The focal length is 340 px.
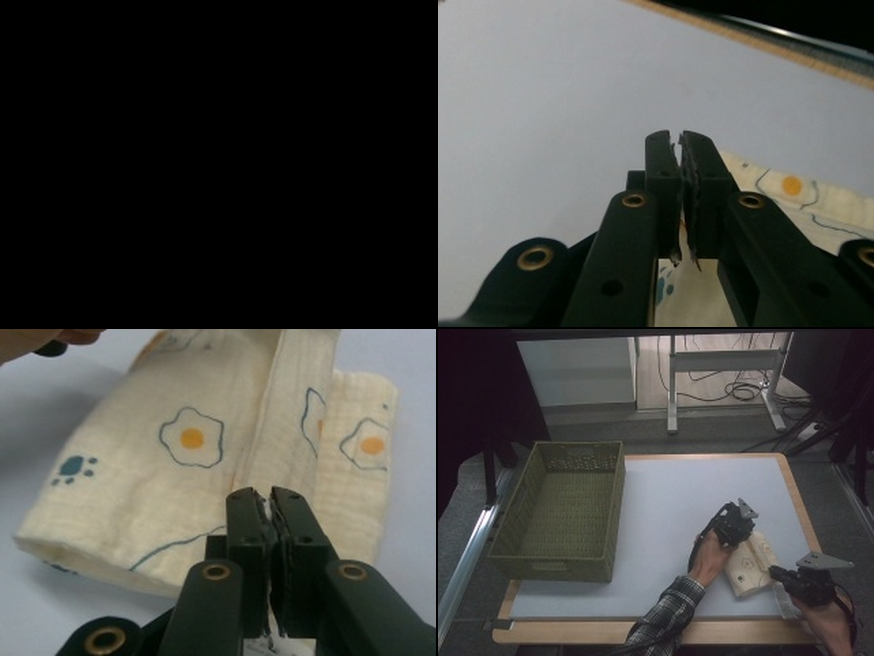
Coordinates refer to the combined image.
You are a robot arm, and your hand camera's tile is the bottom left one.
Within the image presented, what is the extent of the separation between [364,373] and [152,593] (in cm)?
15.0

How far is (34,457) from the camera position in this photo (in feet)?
0.641

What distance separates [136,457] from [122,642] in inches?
3.97

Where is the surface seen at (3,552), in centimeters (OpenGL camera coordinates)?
(-10.0, -2.8, -16.4)

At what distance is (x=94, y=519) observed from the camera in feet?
0.390

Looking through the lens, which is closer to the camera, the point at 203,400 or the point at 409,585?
the point at 409,585

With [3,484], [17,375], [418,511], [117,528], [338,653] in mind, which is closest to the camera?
[338,653]

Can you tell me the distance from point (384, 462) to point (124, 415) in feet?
0.396

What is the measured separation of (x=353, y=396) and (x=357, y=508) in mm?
68

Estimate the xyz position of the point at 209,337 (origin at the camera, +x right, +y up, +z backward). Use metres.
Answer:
(-0.004, 0.082, -0.183)

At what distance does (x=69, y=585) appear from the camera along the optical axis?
0.152 metres

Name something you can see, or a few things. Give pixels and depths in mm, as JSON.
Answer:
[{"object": "cloth", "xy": [294, 409], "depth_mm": 130}]

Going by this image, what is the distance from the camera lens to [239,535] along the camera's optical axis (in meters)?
0.079

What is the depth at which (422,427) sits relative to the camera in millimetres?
175

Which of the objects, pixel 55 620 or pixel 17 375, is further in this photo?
pixel 17 375

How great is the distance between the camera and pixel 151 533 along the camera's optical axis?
119 millimetres

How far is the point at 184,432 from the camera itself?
0.154 m

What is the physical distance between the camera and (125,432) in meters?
0.157
